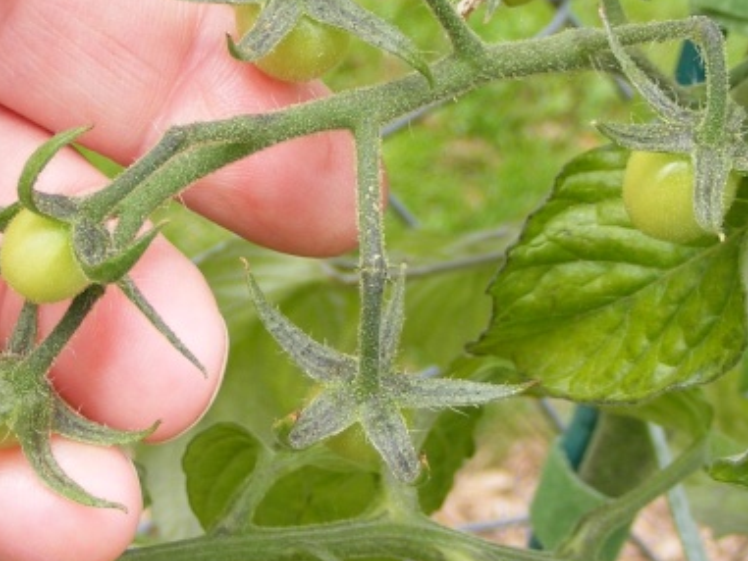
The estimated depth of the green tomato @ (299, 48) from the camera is 27.3 cm.
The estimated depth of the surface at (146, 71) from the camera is 30.7 cm.
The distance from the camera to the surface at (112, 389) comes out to 28.2 cm.
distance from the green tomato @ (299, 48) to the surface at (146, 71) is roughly 3.8 cm
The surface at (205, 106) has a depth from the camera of 30.1 cm.
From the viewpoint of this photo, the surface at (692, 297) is 27.2 cm away.
